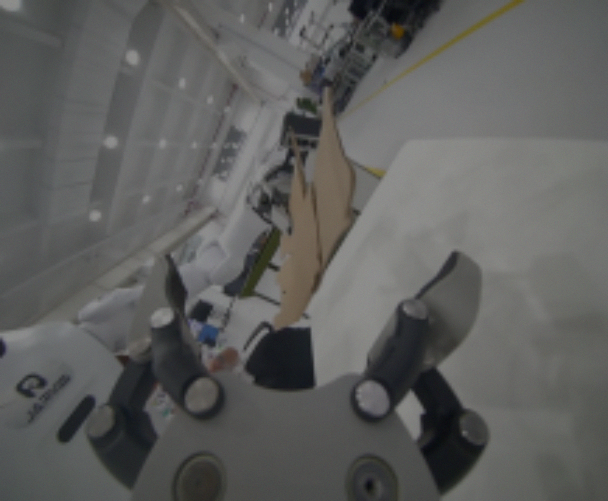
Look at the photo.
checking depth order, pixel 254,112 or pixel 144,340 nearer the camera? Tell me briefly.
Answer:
Closer: pixel 144,340
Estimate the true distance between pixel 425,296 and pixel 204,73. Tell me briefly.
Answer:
Close to 6.20 m.
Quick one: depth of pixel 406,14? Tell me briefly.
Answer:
Roughly 2.68 m from the viewpoint.
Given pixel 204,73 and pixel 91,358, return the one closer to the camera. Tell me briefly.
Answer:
Pixel 91,358, it seems.
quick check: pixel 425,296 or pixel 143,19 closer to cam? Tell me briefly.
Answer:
Pixel 425,296 is closer.
